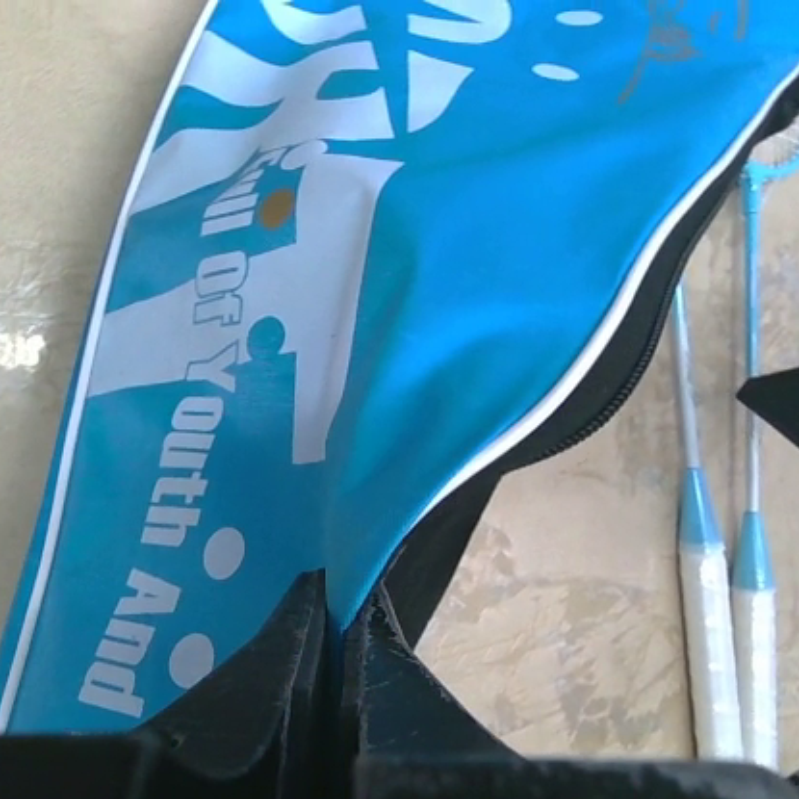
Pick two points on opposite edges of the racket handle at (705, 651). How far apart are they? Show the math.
True size ≈ 2.8 cm
Endpoints: (688, 653), (734, 649)
Size in the image = sqrt((734 - 688)^2 + (653 - 649)^2) = 46 px
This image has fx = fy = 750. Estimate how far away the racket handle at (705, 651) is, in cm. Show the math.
Depth = focal length * true size / size in the image = 750 * 2.8 / 46 = 45.7 cm
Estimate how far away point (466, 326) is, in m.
0.152
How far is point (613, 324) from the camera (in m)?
0.150
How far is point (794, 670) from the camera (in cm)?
51.9
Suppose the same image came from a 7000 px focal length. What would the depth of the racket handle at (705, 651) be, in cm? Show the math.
Depth = focal length * true size / size in the image = 7000 * 2.8 / 46 = 426.1 cm
